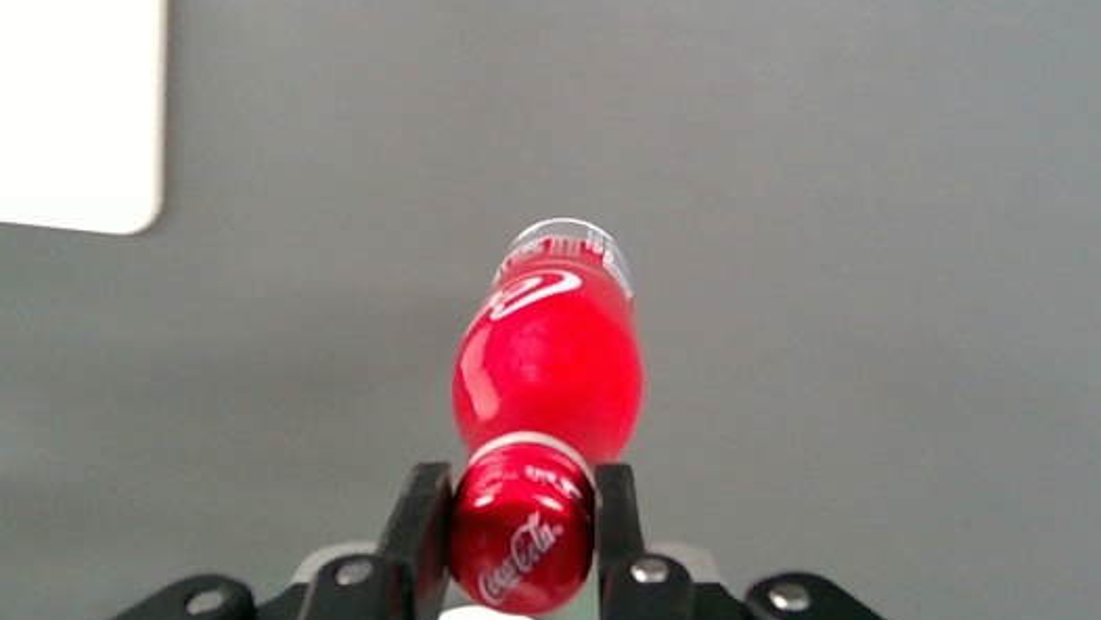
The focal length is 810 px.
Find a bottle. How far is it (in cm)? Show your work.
Location: (545, 388)
Opposite edges: (454, 413), (634, 418)
Size in the image = √((634 - 454)² + (418 - 413)²) = 180 px
Physical size ≈ 4.6 cm
Depth = focal length · physical size / size in the image = 810 · 4.6 / 180 = 20.7 cm
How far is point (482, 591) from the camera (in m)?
0.148
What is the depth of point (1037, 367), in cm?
69.0
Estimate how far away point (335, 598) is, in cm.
10.5
